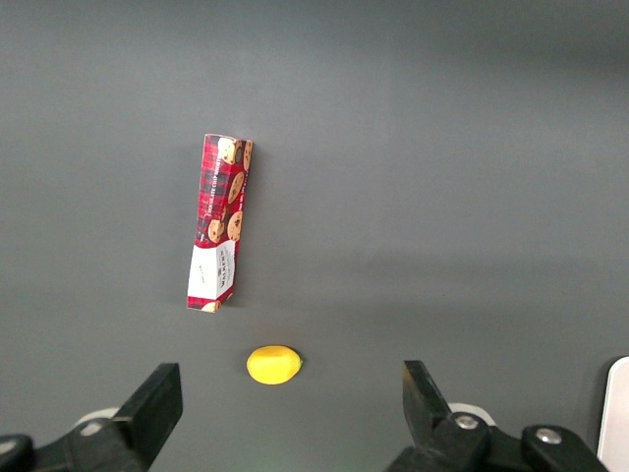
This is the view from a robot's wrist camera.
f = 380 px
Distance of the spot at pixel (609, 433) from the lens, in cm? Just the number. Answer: 63.1
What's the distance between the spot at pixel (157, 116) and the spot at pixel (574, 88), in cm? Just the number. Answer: 58.3
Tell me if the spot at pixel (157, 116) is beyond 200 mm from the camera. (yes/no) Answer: Yes.
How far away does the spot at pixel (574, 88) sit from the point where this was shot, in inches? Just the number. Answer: 20.9
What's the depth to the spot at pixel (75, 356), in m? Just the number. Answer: 0.597
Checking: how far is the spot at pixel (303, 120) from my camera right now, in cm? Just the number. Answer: 53.2
